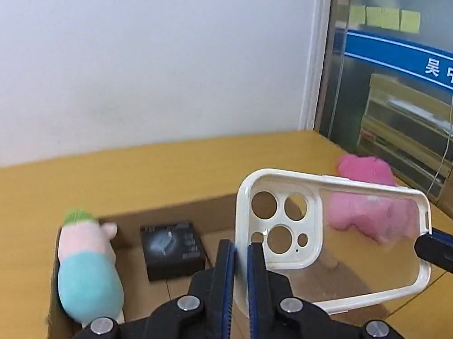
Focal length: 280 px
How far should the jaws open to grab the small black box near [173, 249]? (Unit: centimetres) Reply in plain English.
Somewhere near 9.9 centimeters.

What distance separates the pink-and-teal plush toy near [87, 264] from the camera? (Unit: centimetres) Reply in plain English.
I'd estimate 31.7 centimeters.

